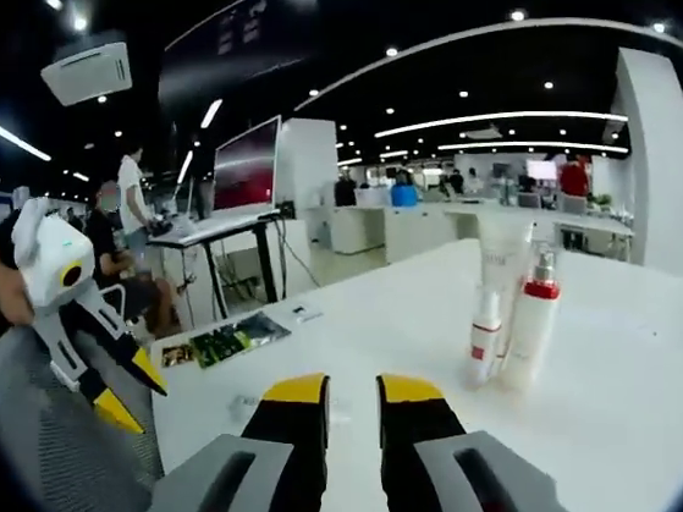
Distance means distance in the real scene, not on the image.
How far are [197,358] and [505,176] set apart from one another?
234.17 inches

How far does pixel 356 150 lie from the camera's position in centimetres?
513.7

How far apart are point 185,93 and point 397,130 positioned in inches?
201.65

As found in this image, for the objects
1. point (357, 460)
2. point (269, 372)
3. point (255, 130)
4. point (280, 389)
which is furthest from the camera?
point (255, 130)

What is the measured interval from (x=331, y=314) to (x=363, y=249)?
3615 mm

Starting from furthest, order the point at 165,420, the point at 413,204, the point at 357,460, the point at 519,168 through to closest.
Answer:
the point at 519,168 > the point at 413,204 > the point at 165,420 > the point at 357,460

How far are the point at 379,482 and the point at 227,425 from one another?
165mm

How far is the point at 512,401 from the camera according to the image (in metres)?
0.201

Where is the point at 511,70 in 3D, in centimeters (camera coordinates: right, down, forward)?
(227.1, -258.7, 226.4)

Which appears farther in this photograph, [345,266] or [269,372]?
[345,266]

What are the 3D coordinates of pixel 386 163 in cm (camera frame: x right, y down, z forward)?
(95.7, -200.7, 527.0)

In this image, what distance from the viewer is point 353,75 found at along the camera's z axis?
304.1 centimetres

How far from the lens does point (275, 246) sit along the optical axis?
80.46 inches

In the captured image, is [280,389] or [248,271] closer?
[280,389]

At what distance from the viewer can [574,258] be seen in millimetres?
626

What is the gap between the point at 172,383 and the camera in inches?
10.65

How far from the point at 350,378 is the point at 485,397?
164mm

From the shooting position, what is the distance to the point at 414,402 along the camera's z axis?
0.083m

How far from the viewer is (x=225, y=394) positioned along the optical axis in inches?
10.35

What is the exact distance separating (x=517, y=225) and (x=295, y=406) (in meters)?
0.240

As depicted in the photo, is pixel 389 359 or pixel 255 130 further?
pixel 255 130

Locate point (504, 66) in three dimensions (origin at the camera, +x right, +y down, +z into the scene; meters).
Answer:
(2.122, -2.577, 2.237)

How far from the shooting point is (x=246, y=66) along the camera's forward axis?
1.616 feet
